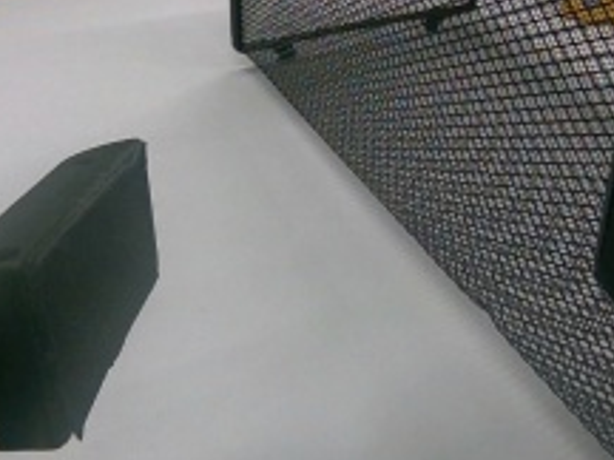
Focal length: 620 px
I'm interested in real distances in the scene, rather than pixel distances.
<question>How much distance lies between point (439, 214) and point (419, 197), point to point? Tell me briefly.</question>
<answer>It's about 0.5 inches.</answer>
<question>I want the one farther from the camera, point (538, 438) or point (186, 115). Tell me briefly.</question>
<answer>Point (186, 115) is further.</answer>
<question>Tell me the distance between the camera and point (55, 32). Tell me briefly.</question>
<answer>15.0 inches or so.</answer>
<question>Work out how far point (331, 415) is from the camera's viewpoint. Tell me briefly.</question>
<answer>Estimated at 7.5 inches.</answer>
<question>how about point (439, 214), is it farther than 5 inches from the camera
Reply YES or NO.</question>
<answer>YES.</answer>
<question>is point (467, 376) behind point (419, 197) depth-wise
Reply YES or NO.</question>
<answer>NO.</answer>
